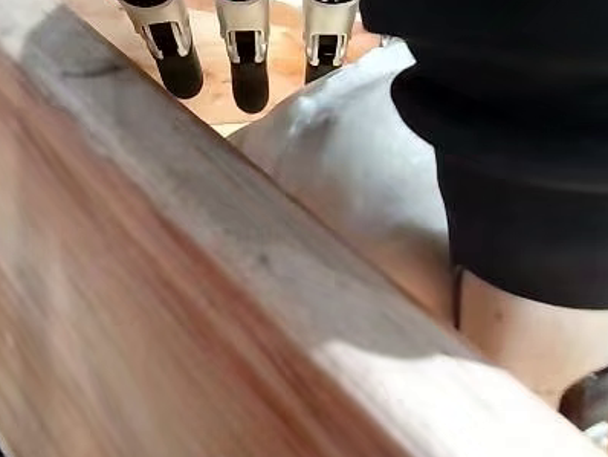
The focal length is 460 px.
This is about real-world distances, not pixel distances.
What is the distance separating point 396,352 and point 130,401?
60mm

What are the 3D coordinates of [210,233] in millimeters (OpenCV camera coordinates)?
(-16, 1, 78)

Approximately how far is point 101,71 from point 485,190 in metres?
0.084

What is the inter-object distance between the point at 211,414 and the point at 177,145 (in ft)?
0.169

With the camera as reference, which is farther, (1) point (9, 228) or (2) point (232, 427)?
(1) point (9, 228)

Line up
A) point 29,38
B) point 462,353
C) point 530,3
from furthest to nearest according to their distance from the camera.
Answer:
1. point 29,38
2. point 462,353
3. point 530,3

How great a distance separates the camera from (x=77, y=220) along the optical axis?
0.095 metres

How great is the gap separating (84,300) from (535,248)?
0.291ft

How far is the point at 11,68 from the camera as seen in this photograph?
9.5 centimetres

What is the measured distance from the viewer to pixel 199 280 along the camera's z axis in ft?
0.259

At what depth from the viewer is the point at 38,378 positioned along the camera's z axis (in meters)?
0.122

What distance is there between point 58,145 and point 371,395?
0.076m

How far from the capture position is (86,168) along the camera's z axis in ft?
0.291

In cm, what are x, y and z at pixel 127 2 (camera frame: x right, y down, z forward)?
(-4.4, -5.6, 11.3)

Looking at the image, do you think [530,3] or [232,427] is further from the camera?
[232,427]

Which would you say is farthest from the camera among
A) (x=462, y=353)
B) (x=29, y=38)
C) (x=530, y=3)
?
(x=29, y=38)

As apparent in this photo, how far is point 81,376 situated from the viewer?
0.109m

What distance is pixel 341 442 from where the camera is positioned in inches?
2.74

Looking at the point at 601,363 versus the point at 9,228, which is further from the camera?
the point at 9,228

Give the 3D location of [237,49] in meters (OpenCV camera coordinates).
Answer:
(-0.022, -0.060, 0.153)

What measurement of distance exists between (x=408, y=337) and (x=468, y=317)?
17 millimetres

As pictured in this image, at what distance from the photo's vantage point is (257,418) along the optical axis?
78 mm

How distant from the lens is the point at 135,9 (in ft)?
0.380
